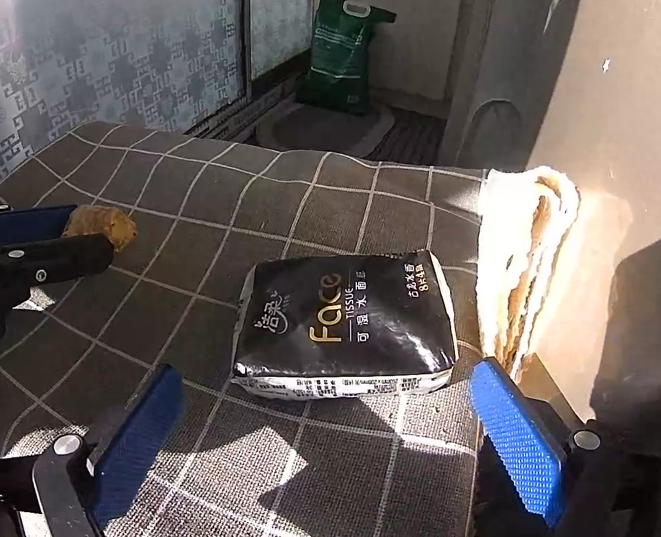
Q: 30 cm: is the spot at 378,229 farther than that from the camera? True or false?
A: False
Q: What depth would a depth sensor at the camera report for the spot at 341,68? Answer in centimeters.
A: Approx. 117.8 cm
Q: the depth at the spot at 645,169? Answer in centimeters.
A: Approx. 7.7 cm
Q: Measure how far the spot at 450,0 and the spot at 341,68 are from each other. Answer in centimeters.
A: Approx. 45.6 cm
Q: how far is the spot at 645,169 from the spot at 106,530 in real life
Answer in centimeters.
A: Approx. 19.0 cm
